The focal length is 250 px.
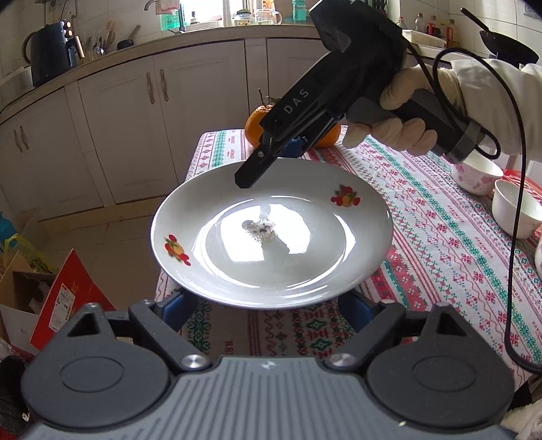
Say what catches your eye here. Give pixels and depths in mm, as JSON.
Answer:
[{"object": "patterned tablecloth", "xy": [440, 244], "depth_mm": 245}, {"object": "white plate", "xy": [271, 257], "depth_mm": 176}]

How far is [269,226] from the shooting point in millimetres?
195

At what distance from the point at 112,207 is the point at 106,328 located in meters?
1.328

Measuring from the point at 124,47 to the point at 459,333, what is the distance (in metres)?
1.637

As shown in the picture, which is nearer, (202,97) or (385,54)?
(385,54)

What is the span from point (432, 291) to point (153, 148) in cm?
113.1

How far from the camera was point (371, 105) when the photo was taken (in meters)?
0.178

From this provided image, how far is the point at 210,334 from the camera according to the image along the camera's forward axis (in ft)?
0.590

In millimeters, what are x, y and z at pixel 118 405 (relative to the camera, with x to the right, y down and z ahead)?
(-34, 41, 39)

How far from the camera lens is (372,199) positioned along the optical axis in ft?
0.588

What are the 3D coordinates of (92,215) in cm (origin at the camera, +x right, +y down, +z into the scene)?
(-96.7, -7.0, 114.2)

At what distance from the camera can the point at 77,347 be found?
0.174 ft

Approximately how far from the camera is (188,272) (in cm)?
14.4

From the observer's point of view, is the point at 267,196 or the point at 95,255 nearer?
the point at 267,196

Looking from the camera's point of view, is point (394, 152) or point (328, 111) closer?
point (328, 111)

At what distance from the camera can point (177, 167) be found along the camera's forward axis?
109.2 cm

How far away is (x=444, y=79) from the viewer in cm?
15.0

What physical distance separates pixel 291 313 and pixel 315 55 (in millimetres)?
1041
